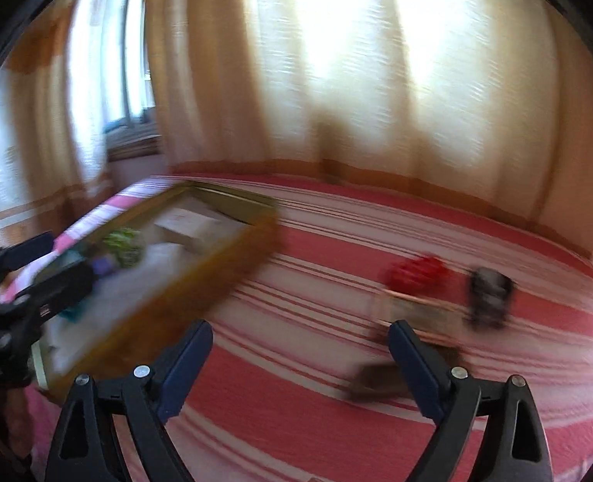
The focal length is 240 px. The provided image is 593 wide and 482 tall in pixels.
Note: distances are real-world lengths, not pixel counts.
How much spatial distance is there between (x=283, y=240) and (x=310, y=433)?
0.675ft

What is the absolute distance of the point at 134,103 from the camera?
0.622 metres

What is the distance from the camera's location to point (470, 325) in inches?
6.31

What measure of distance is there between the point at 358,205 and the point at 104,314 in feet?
1.179

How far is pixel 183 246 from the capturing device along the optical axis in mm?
251

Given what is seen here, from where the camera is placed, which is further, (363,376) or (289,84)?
(289,84)

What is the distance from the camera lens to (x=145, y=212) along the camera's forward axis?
0.292m

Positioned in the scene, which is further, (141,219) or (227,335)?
(141,219)

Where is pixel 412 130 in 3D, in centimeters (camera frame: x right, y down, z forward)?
(17.7, -17.3, 30.6)

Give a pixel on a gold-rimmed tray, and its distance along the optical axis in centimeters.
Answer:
(234, 256), 20.0 centimeters

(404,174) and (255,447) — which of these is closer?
(255,447)

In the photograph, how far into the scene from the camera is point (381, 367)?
12.9 centimetres

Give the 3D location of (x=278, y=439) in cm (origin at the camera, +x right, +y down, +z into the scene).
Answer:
(-1.1, 11.7, 10.5)

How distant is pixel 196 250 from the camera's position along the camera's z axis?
0.243 meters

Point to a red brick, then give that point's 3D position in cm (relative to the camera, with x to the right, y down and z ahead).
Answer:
[416, 274], at (11.0, 2.9, 19.5)

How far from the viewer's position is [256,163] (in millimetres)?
447

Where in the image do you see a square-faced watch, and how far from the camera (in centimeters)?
(416, 314), 16.0 centimeters

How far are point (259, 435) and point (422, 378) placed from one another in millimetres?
104

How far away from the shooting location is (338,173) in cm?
41.6

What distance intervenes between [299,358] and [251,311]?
6.0 centimetres
